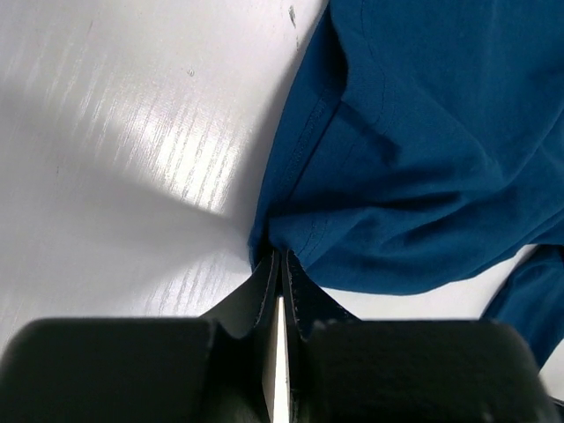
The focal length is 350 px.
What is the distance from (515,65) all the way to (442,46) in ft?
0.242

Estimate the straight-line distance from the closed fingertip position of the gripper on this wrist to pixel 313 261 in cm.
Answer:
2.8

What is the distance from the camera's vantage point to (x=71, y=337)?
0.033 metres

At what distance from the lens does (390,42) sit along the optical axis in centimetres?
16.5

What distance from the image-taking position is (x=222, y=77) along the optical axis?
0.133 m

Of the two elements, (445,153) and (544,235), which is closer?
(445,153)

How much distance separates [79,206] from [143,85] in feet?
0.157

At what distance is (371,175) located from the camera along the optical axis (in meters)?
0.176

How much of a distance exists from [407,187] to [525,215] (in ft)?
0.355

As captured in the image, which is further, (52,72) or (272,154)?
(272,154)

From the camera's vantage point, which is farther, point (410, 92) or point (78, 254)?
point (410, 92)

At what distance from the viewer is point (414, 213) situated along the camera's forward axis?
0.187 meters

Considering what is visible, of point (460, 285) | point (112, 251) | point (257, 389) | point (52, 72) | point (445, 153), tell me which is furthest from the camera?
point (460, 285)

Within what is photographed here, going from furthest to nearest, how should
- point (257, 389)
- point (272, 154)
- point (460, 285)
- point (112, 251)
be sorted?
1. point (460, 285)
2. point (272, 154)
3. point (112, 251)
4. point (257, 389)

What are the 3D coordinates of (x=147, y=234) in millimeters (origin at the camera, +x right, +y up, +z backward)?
(-54, -7, -135)

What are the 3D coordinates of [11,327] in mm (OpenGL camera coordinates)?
(-96, -39, -120)

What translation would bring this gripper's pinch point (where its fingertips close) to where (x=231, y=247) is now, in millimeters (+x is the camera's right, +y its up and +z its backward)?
(-22, 4, -5)

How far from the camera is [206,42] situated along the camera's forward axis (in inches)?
5.00

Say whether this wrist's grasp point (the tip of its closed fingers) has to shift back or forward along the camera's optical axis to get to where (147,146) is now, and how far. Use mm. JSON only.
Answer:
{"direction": "back", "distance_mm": 23}

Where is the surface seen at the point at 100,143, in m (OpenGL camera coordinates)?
(-0.063, 0.026, -0.119)

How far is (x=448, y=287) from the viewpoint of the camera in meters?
0.257

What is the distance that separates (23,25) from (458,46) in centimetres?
19.4

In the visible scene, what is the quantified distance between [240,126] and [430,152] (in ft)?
0.327

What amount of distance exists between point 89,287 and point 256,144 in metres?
0.086

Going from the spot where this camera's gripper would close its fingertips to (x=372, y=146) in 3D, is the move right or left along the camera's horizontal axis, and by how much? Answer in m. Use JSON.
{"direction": "right", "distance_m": 0.045}

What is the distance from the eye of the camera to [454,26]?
0.181 meters

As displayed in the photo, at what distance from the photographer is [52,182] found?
115 millimetres
